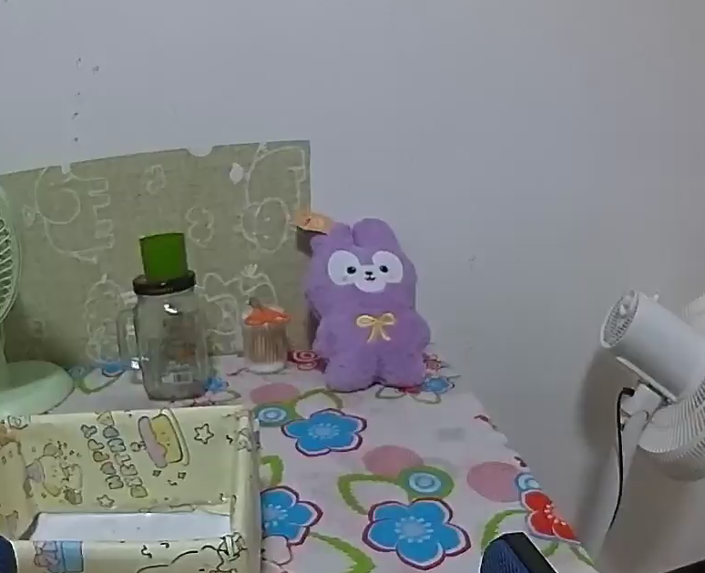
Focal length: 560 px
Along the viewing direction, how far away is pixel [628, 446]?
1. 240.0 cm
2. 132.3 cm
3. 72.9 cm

3. 72.9 cm

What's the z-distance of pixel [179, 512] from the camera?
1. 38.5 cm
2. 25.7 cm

1. 38.5 cm

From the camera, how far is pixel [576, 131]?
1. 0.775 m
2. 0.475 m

1. 0.775 m

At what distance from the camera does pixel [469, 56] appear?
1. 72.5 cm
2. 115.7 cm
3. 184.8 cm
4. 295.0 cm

1. 72.5 cm

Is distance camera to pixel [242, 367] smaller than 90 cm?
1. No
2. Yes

2. Yes

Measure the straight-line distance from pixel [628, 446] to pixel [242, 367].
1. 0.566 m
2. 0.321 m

1. 0.566 m

